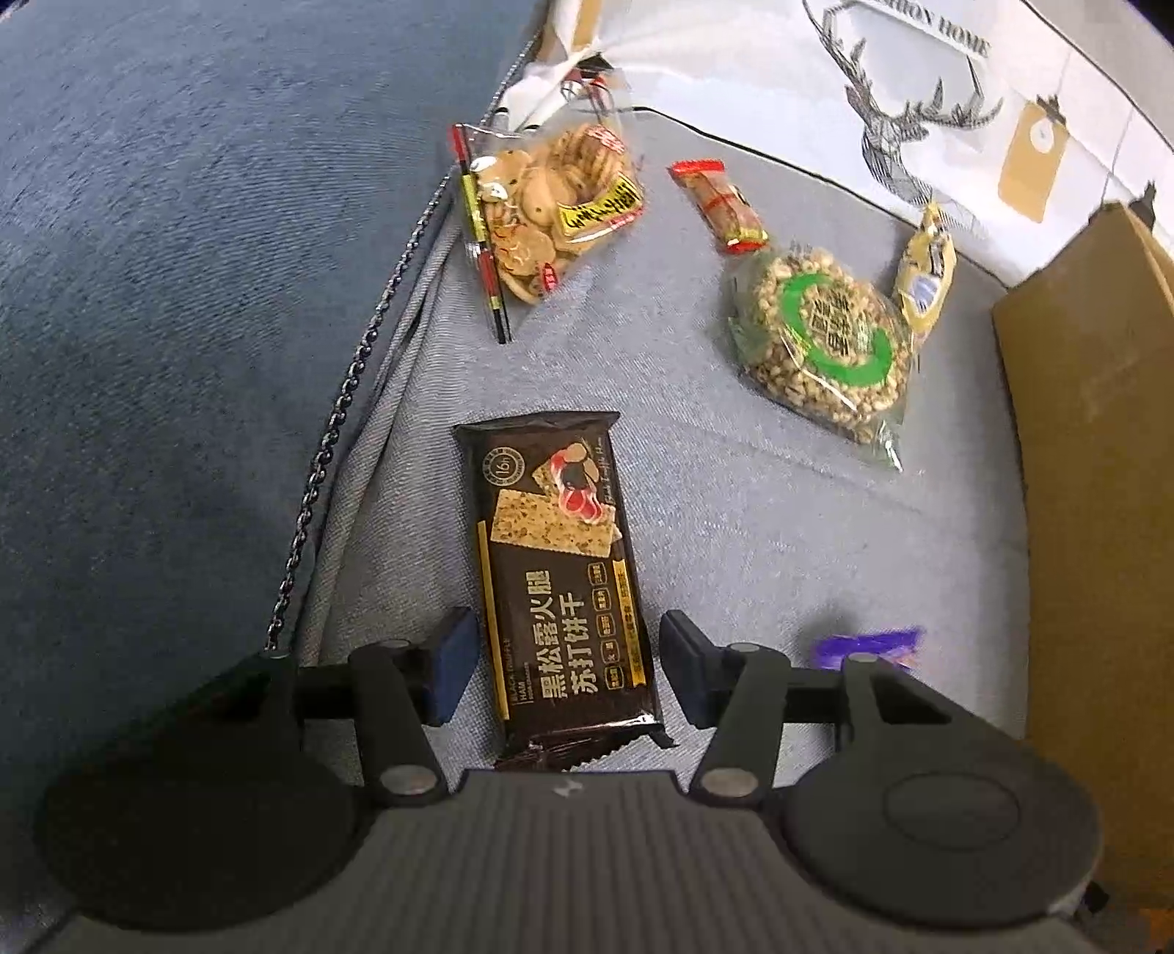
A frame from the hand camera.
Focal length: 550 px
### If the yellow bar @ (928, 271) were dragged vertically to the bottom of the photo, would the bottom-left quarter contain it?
no

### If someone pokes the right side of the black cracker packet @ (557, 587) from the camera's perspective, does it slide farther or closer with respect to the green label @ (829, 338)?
farther

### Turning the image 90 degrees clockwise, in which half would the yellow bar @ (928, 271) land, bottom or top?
bottom

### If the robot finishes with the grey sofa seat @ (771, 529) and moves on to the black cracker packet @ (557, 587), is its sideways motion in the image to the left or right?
left

